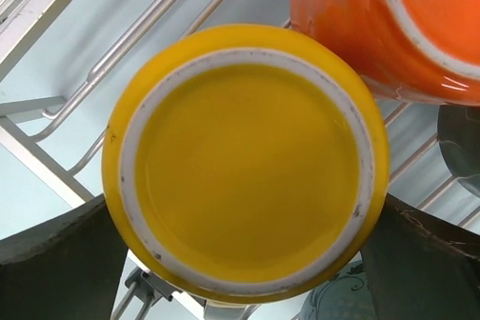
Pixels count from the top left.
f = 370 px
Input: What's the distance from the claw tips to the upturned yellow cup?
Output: It's 47 millimetres.
